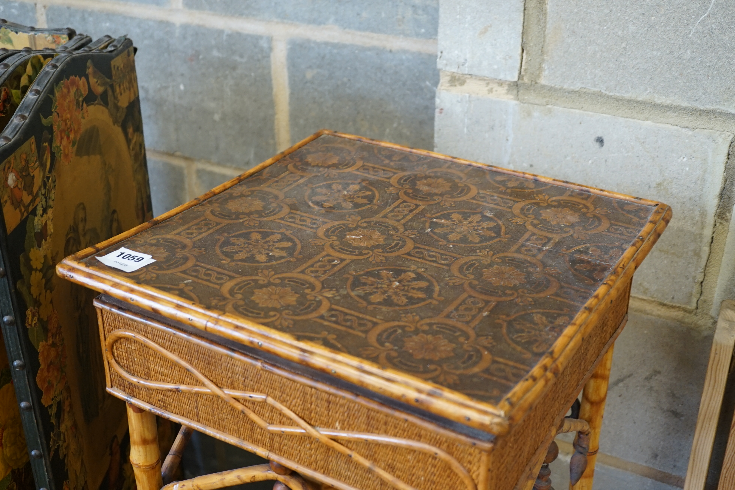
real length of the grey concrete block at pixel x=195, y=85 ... 0.4 meters
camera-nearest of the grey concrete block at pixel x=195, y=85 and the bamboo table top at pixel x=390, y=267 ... the bamboo table top
